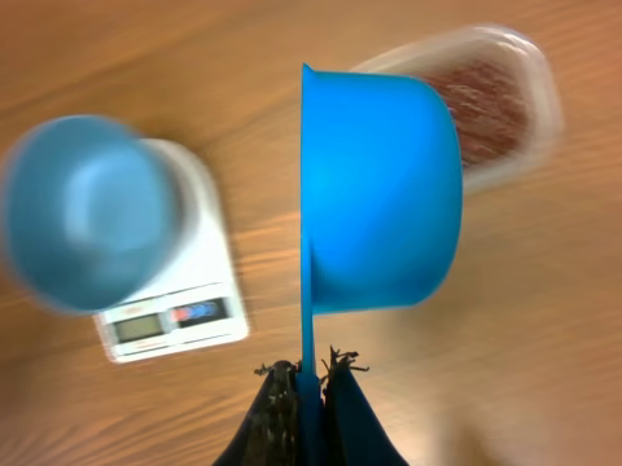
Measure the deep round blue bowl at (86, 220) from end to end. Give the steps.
Real size ≈ 16.3 cm
Edges: (18, 142), (147, 282)
Size in pixels = √((147 - 18)² + (282 - 142)²) = 190 px
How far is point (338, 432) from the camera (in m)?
0.06
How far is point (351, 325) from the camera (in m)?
0.41
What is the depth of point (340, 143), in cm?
11.3
